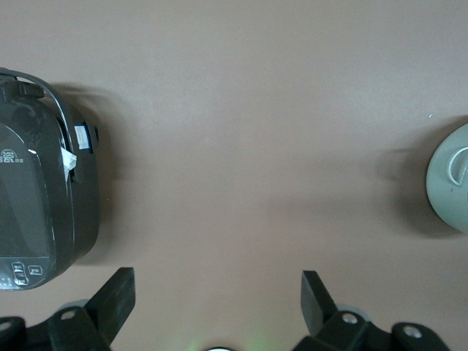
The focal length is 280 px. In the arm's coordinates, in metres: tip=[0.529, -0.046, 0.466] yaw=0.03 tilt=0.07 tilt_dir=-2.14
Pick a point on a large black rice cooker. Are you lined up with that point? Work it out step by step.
Large black rice cooker: at (36, 197)
Spot straight below the gripper: (239, 176)
Gap right in the picture ≈ -0.329 m
Gap up in the picture ≈ -0.004 m
Picture right, in the arm's axes = (cos(yaw), sin(yaw)) = (cos(0.03), sin(0.03)) = (1.000, 0.030)
Picture up, in the arm's axes = (-sin(yaw), cos(yaw)) = (-0.030, 1.000)
Move = gap right × picture right + gap up × picture up = -0.329 × (1.000, 0.030) + (-0.004) × (-0.030, 1.000) = (-0.329, -0.014) m
Target = tip + move = (0.529, -0.046) + (-0.329, -0.014) = (0.200, -0.060) m
Length of the move = √((-0.329)² + (-0.014)²) = 0.329 m
Lined up (within 0.02 m)? 0.329 ≥ 0.02, so no
